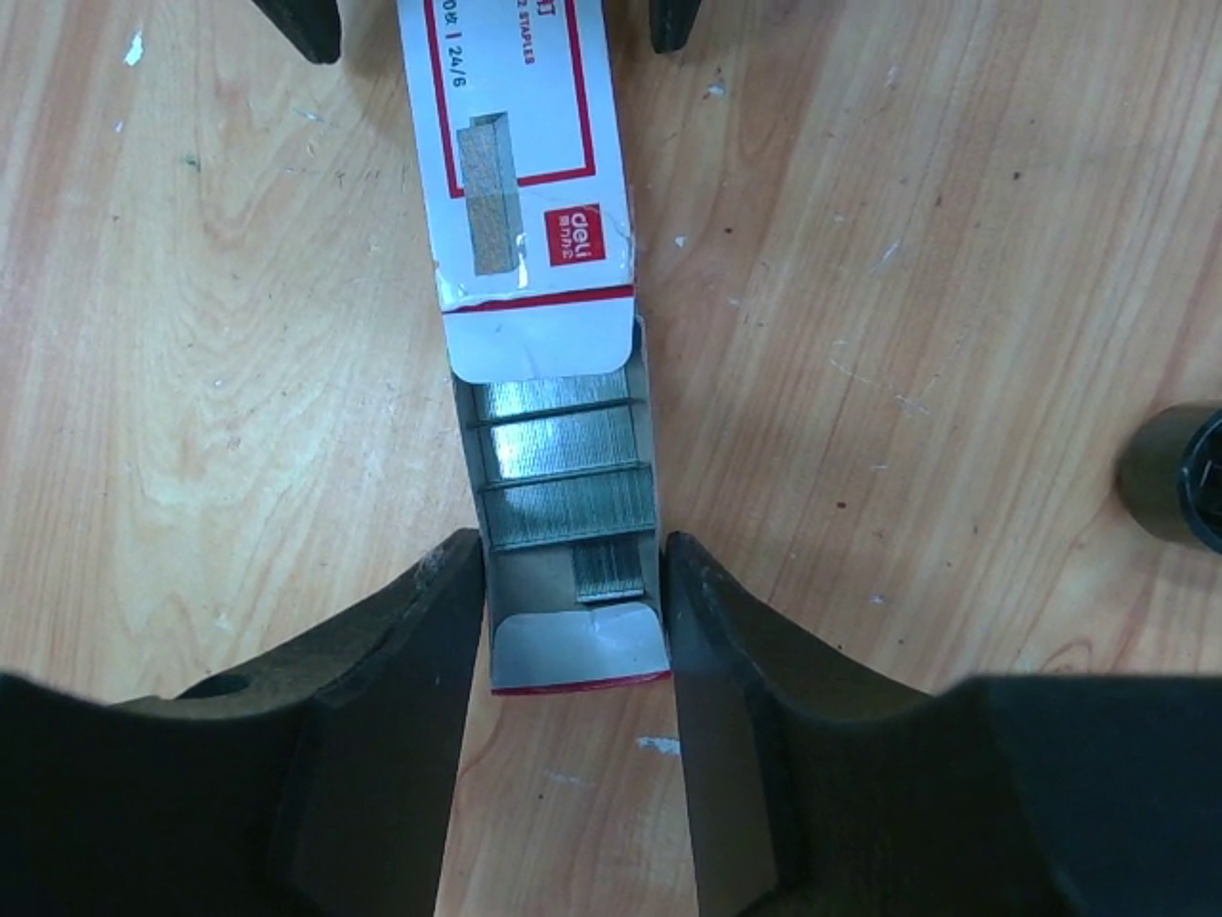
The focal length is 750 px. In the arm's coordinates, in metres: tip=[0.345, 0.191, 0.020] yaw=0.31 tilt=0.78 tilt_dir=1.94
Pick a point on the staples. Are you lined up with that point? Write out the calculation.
Staples: at (558, 449)
Where the gripper would land if lowered vertically: (573, 551)
Error right in the image: about -0.003 m
Error up in the image: about 0.021 m
Image right, in the arm's axes = (cos(yaw), sin(yaw)) = (cos(0.31), sin(0.31)) = (0.952, 0.305)
Image up, in the arm's axes = (-sin(yaw), cos(yaw)) = (-0.305, 0.952)
Move = error right * image right + error up * image up = -0.003 * (0.952, 0.305) + 0.021 * (-0.305, 0.952) = (-0.009, 0.019) m
Target = tip + move = (0.345, 0.191) + (-0.009, 0.019) = (0.336, 0.210) m
Length of the move = sqrt((-0.009)^2 + 0.019^2) = 0.021 m
Lined up (within 0.02 m)? 0.021 >= 0.02, so no
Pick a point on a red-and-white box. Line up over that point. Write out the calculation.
Red-and-white box: at (518, 172)
Where the gripper would land if lowered vertically: (573, 551)
Error right in the image: about -0.009 m
Error up in the image: about 0.071 m
Image right, in the arm's axes = (cos(yaw), sin(yaw)) = (cos(0.31), sin(0.31)) = (0.952, 0.305)
Image up, in the arm's axes = (-sin(yaw), cos(yaw)) = (-0.305, 0.952)
Move = error right * image right + error up * image up = -0.009 * (0.952, 0.305) + 0.071 * (-0.305, 0.952) = (-0.030, 0.065) m
Target = tip + move = (0.345, 0.191) + (-0.030, 0.065) = (0.315, 0.256) m
Length of the move = sqrt((-0.030)^2 + 0.065^2) = 0.072 m
Already lined up (within 0.02 m)? 0.072 >= 0.02, so no
